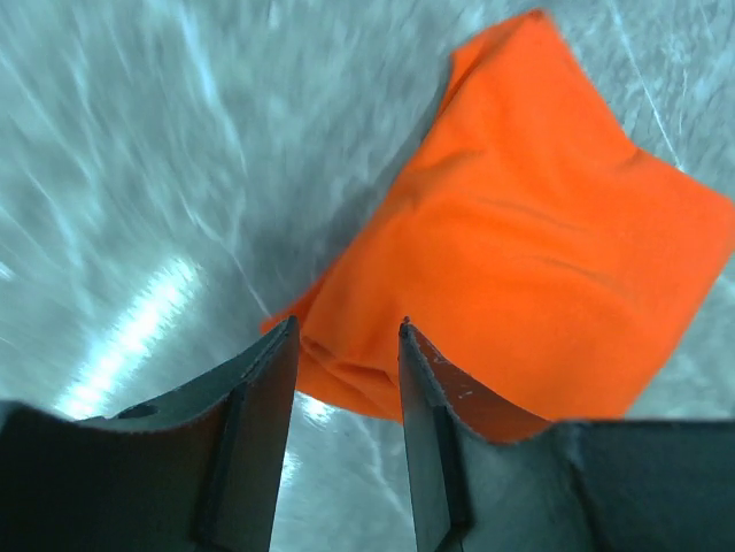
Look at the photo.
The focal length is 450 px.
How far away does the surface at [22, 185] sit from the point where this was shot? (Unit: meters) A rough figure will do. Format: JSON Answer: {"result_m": 0.20}
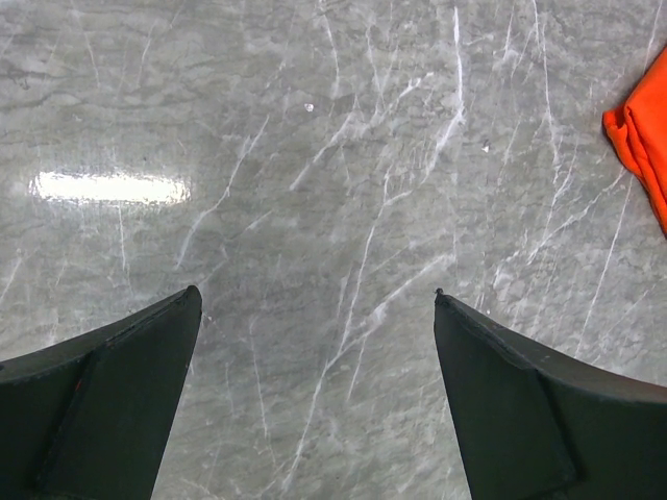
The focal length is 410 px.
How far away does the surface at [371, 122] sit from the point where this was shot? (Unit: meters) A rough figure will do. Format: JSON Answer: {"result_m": 0.34}
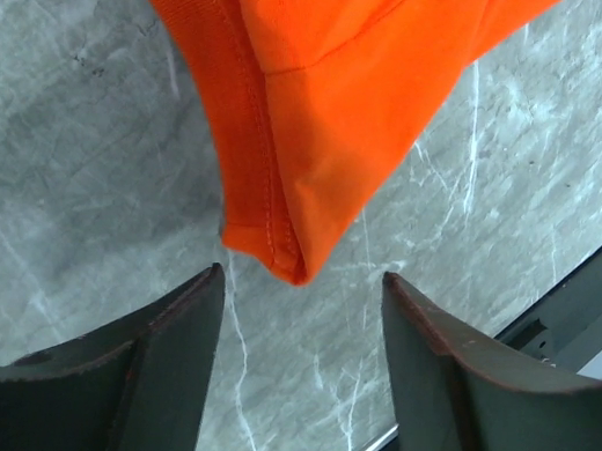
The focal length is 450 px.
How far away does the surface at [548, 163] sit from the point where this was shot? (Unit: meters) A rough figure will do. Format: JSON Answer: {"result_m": 0.25}
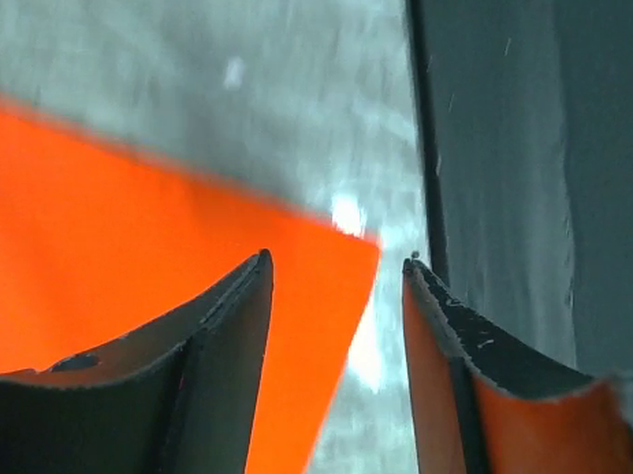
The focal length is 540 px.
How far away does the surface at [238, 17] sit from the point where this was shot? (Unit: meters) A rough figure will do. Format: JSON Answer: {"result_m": 0.20}
